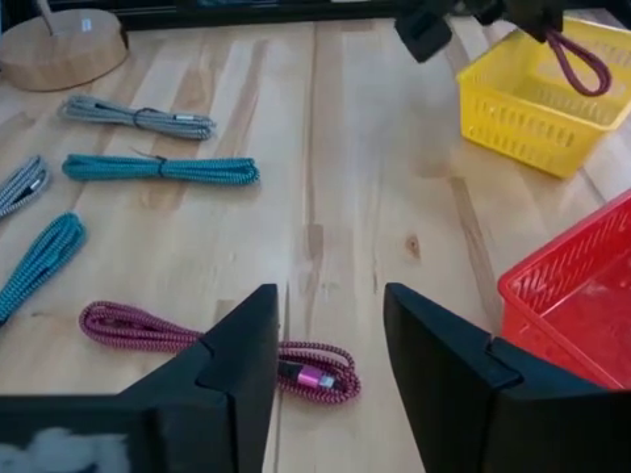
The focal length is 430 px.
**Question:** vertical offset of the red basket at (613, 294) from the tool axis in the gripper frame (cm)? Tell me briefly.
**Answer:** It's 6.5 cm down.

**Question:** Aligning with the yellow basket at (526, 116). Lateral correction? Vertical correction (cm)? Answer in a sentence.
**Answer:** In the plane at right angles to the fingers, the tool must move to align with the yellow basket at (526, 116) by 15.3 cm right and 2.8 cm up.

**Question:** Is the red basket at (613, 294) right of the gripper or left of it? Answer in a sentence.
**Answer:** Relative to my fingers, the red basket at (613, 294) is on my right.

